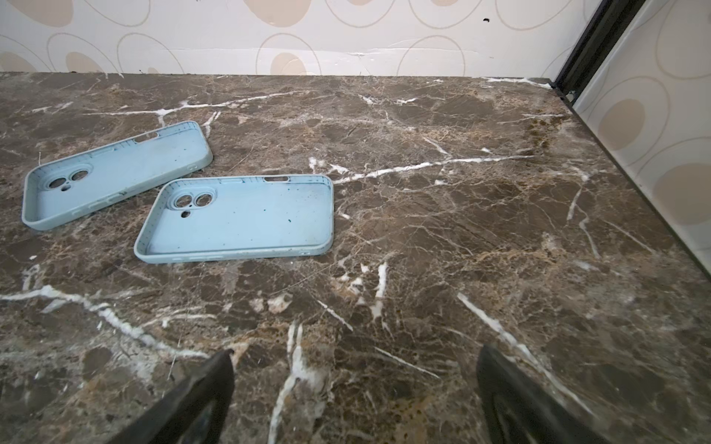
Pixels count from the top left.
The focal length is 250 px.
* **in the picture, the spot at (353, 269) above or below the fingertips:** above
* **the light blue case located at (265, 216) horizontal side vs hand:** left
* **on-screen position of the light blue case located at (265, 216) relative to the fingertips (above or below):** above
